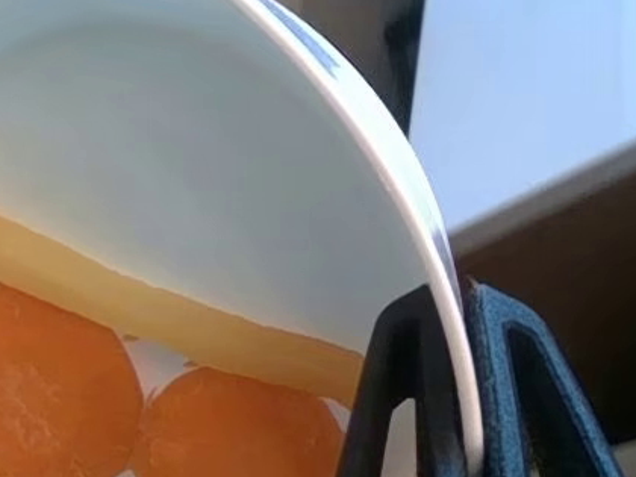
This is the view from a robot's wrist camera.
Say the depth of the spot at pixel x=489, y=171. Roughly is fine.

approx. 66 cm

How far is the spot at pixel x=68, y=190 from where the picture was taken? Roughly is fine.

approx. 18 cm

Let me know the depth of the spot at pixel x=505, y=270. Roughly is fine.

approx. 63 cm

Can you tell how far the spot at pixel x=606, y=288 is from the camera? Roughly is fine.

approx. 61 cm

